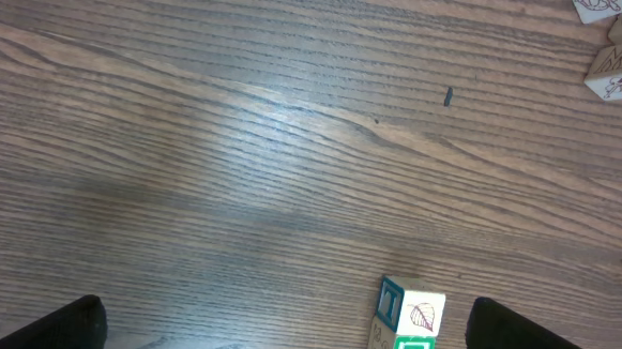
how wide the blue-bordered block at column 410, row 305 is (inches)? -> 1.6 inches
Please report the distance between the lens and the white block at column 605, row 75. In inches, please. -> 9.9 inches
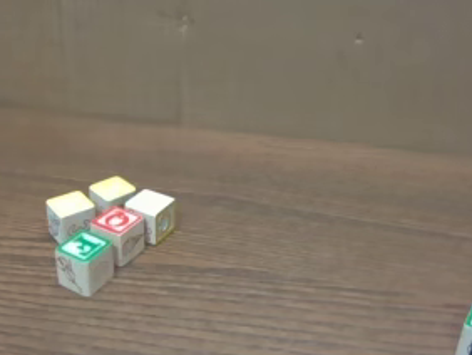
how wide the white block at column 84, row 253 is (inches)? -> 1.5 inches
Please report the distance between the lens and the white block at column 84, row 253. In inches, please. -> 14.7 inches
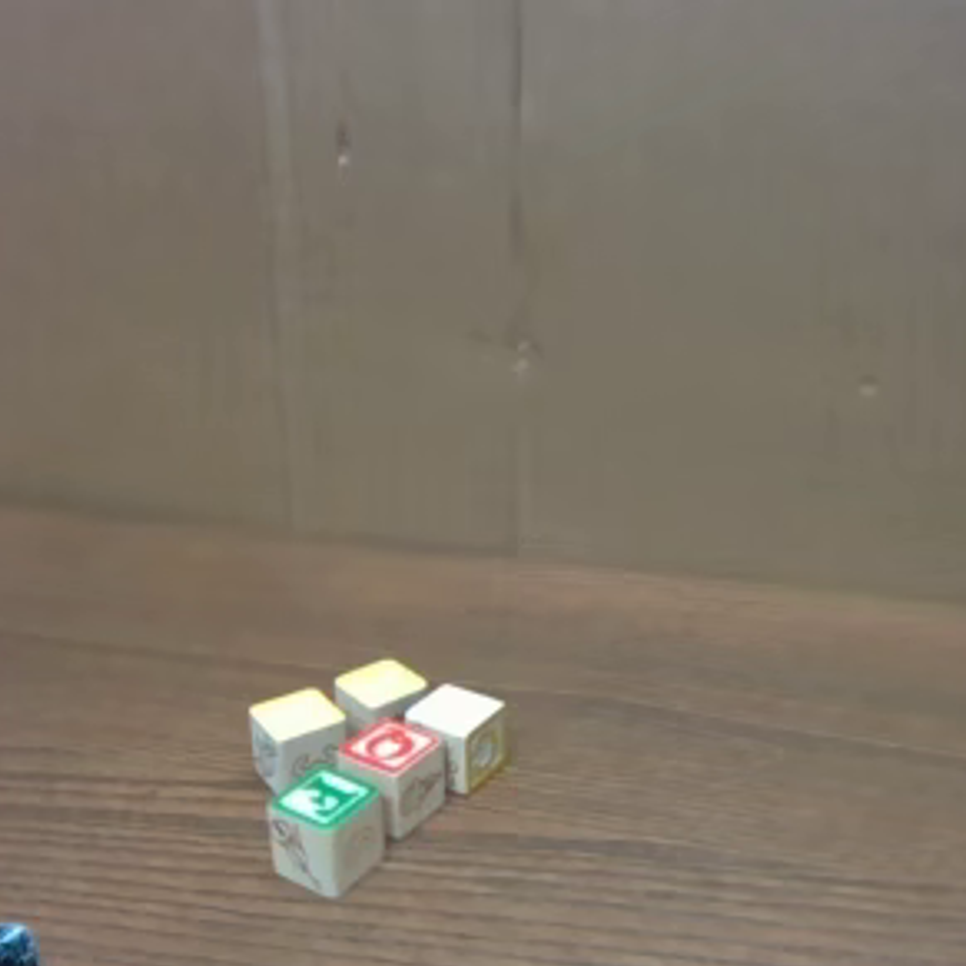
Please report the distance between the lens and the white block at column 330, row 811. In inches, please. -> 14.7 inches
